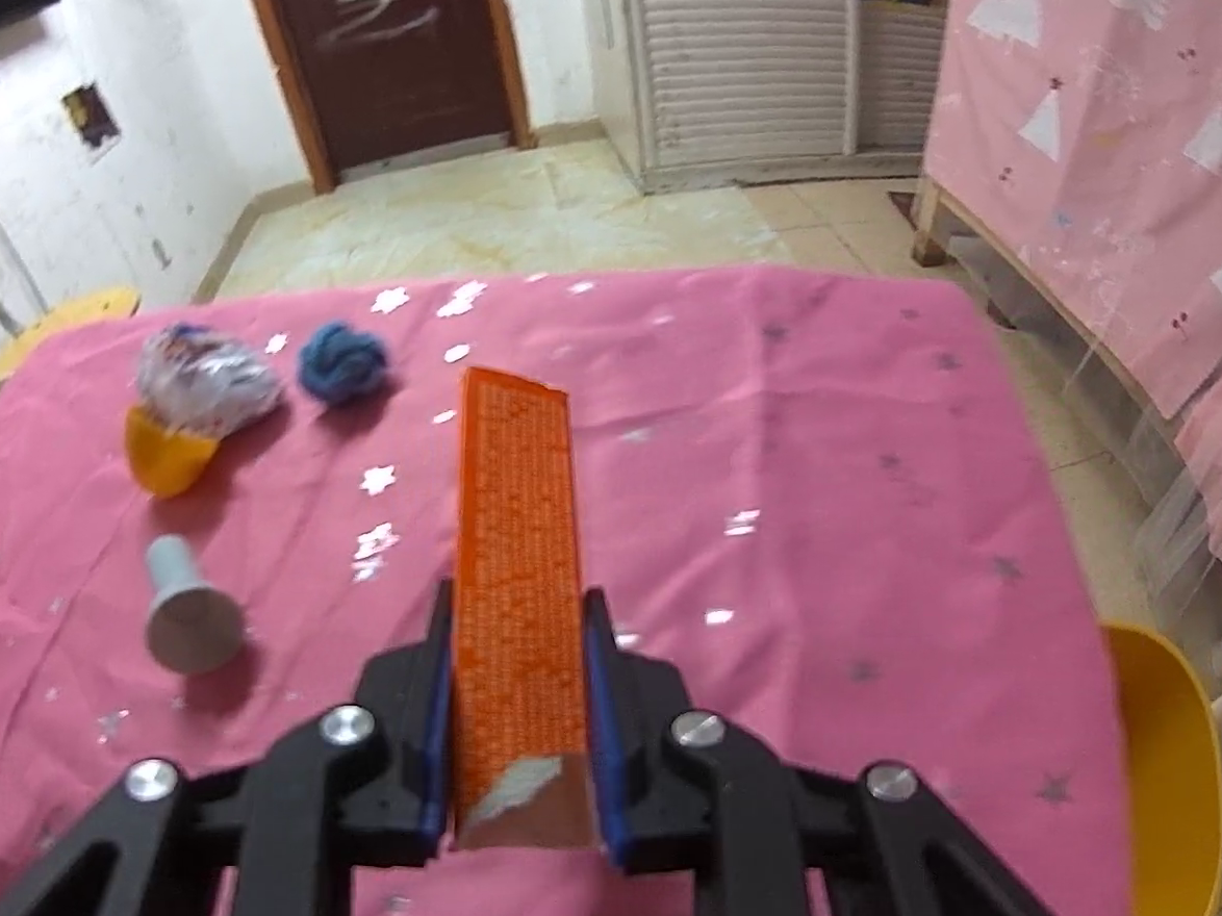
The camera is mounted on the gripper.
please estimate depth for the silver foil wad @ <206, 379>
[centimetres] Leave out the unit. 24
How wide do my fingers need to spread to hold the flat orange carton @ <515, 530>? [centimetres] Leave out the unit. 2
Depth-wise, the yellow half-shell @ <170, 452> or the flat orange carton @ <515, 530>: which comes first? flat orange carton
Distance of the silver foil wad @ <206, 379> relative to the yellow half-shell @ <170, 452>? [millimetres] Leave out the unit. 36
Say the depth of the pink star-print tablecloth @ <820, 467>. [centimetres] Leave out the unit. 20
